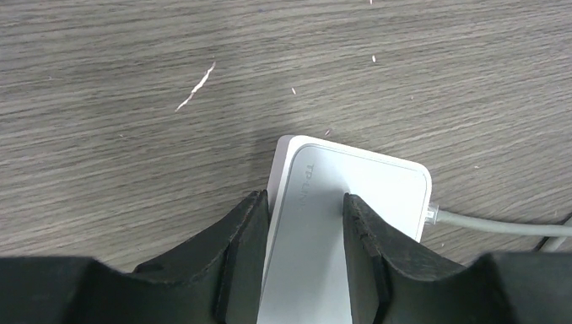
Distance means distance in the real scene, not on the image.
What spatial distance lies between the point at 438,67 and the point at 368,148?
56 mm

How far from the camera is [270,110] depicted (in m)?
0.163

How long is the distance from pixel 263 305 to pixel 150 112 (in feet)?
0.296

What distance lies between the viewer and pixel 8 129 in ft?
0.464

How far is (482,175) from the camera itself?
0.628 ft

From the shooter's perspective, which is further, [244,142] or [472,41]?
[472,41]

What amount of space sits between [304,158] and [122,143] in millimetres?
73

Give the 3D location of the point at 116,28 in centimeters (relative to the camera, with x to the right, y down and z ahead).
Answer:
(-6.7, -5.3, 14.6)

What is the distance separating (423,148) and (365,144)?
1.26 inches

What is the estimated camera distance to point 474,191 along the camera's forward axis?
191 millimetres

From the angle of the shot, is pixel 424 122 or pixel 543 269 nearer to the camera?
pixel 543 269

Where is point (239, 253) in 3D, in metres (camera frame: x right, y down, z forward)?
(-0.011, 0.022, 0.089)

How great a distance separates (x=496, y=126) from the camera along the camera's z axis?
191mm

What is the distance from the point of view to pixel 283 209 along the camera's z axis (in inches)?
5.65

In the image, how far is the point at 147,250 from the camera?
0.513ft

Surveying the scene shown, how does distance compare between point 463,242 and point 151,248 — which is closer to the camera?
point 151,248

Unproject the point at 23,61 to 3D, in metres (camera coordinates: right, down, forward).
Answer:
(-0.098, -0.038, 0.141)

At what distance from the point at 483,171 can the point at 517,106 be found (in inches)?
1.64

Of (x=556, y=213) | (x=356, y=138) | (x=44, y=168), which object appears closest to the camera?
(x=44, y=168)

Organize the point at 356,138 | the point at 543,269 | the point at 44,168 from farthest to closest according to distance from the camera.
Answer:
the point at 356,138 > the point at 44,168 > the point at 543,269

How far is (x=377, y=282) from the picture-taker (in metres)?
0.072

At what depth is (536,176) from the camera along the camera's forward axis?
0.656ft

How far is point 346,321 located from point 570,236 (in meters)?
0.157
